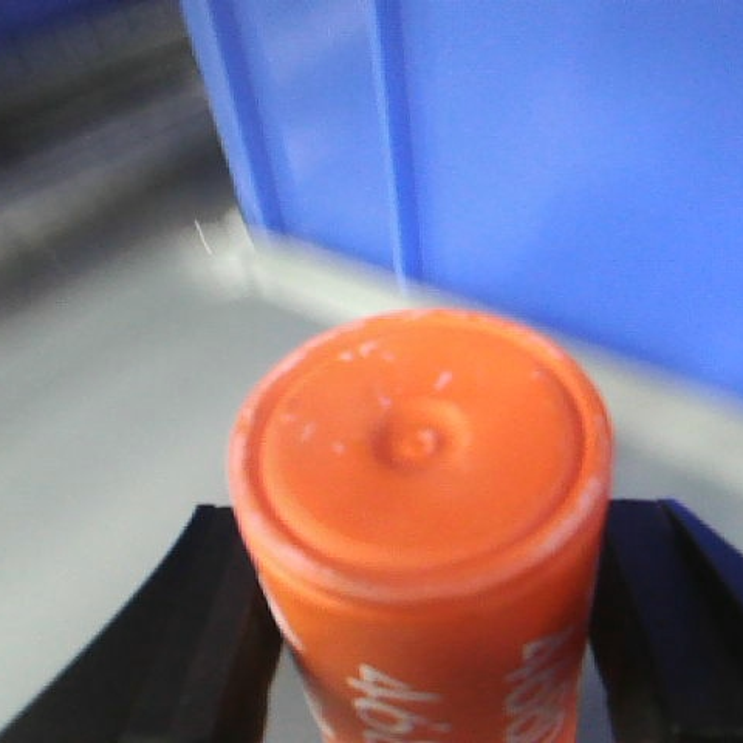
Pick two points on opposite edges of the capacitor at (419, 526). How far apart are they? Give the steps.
Real size ≈ 3.7 cm
Edges: (239, 526), (604, 526)
Apparent size = 604 - 239 = 365 px
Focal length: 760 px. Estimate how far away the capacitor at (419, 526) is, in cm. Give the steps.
Depth = focal length * real size / apparent size = 760 * 3.7 / 365 = 7.7 cm
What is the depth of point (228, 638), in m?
0.079
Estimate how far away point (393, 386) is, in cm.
8.9
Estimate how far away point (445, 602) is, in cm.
7.3
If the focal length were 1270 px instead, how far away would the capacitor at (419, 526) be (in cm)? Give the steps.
Depth = focal length * real size / apparent size = 1270 * 3.7 / 365 = 12.9 cm
